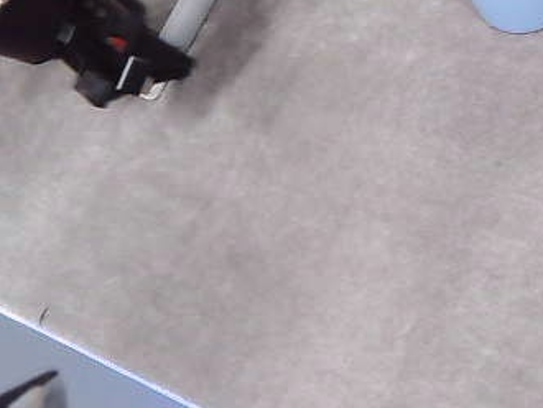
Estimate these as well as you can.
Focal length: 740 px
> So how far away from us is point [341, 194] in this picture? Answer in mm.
390 millimeters or so.
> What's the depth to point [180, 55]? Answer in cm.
Roughly 45.8 centimeters from the viewpoint.
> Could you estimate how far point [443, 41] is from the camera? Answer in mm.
397 millimeters.
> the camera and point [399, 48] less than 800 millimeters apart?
Yes
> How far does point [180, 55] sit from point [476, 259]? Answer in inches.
~8.7 inches
